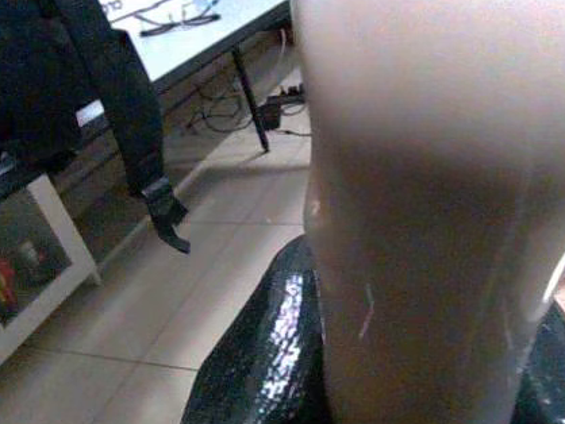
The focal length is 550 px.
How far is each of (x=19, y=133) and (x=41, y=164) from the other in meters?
0.04

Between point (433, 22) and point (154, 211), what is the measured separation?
1.707 ft

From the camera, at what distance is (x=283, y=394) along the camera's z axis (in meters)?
0.06

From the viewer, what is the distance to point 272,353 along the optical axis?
0.06 metres

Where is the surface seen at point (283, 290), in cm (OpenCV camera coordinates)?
(0.0, 1.0, 6.8)

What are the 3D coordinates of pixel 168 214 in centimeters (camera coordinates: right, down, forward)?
(-11.2, 0.2, 56.2)

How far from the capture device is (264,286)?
0.245 ft

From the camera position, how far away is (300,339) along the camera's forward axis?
0.06m

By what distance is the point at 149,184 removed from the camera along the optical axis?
21.13 inches

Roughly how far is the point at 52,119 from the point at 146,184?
0.327 feet

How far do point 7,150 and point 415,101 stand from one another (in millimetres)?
514

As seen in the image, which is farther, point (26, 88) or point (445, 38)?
point (26, 88)

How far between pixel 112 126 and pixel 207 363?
465 mm

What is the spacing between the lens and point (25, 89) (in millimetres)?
452

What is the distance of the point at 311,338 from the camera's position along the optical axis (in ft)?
0.20

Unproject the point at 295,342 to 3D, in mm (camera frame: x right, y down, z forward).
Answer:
(2, 15, 62)

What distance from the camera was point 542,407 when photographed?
0.06 m

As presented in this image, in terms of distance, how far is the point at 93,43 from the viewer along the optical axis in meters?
0.48
